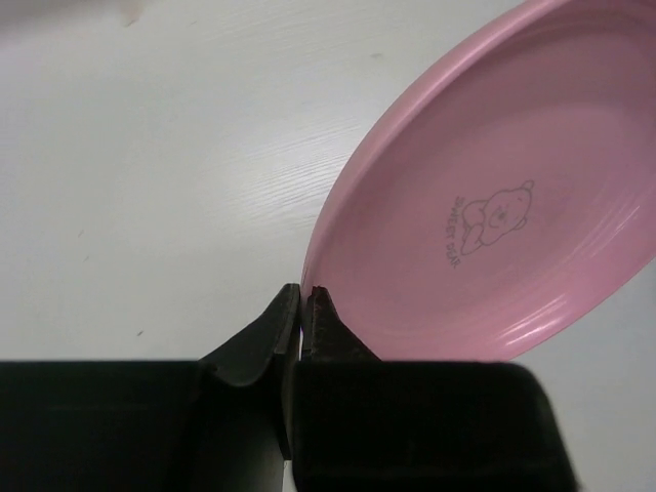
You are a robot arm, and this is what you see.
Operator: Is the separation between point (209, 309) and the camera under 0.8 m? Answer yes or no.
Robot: yes
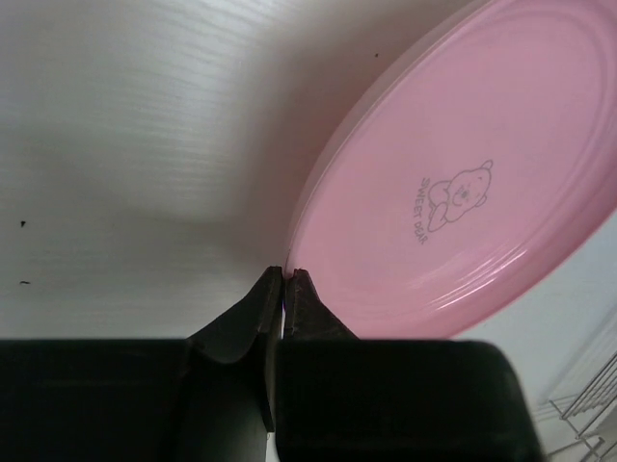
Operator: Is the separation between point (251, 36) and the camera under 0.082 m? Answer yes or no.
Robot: no
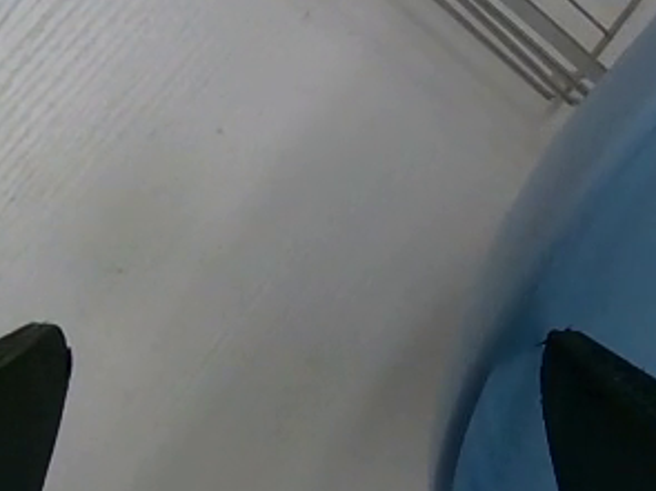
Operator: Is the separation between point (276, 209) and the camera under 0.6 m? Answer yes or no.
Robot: yes
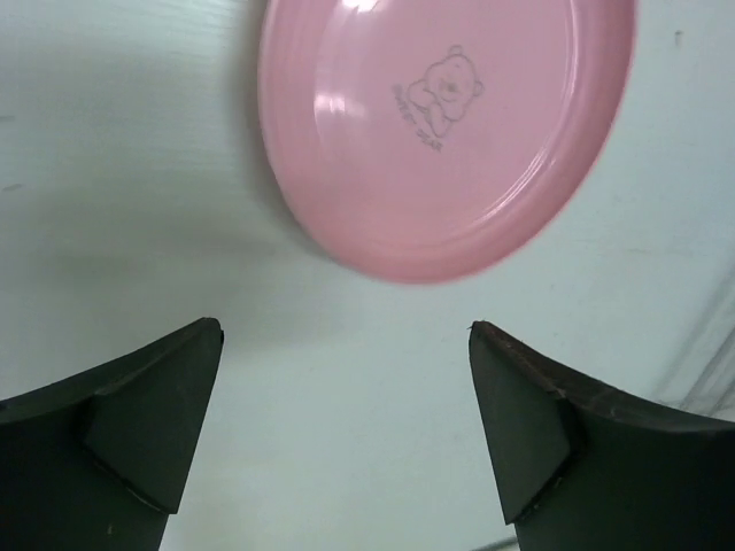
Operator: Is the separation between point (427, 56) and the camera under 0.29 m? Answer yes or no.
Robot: yes
